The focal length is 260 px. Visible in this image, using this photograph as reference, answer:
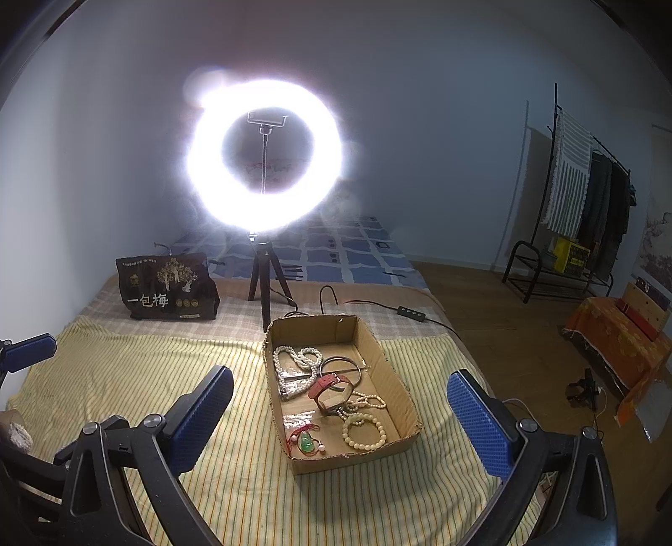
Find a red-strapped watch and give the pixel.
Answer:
[332, 389]

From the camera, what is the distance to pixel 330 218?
1236 mm

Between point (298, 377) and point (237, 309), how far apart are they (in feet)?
0.83

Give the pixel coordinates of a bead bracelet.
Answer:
[363, 433]

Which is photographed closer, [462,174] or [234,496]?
[234,496]

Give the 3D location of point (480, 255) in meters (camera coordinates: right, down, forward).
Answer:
(1.184, -0.300, 1.913)

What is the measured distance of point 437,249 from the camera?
1876mm

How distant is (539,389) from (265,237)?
118.6 cm

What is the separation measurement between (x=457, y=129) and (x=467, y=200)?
1.786ft

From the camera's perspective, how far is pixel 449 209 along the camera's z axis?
1.72m

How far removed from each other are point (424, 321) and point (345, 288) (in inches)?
9.02

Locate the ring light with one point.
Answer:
[265, 156]

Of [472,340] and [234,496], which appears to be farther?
[472,340]

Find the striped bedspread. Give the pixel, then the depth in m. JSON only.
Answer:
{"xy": [235, 483], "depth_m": 0.234}

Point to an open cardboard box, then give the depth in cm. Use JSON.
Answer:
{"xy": [380, 357], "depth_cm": 39.6}

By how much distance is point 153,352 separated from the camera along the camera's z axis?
0.39 metres

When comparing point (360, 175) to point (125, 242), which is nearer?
point (125, 242)

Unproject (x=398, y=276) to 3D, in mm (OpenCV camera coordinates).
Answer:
(200, -51, 845)

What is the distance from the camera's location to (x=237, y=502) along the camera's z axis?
0.697 ft

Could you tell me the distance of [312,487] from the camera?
247mm

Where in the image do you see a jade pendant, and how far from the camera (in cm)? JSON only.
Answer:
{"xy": [305, 441], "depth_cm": 29.5}

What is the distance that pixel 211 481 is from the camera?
22.7cm

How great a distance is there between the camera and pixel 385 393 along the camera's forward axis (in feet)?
1.22
